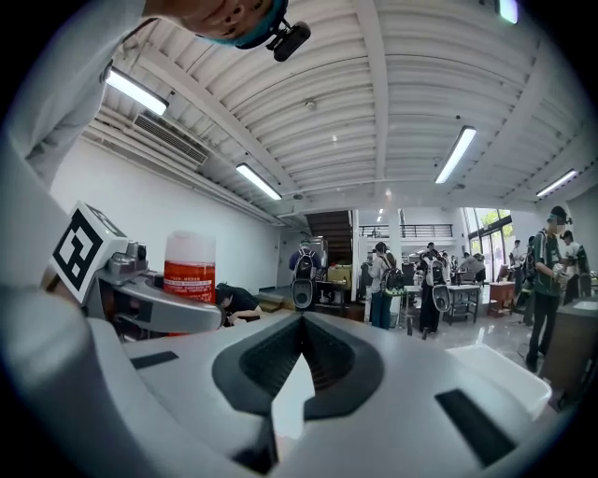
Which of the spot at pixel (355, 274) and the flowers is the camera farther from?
I can't spot any flowers.

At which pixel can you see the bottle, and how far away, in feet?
(189, 266), 0.4 ft

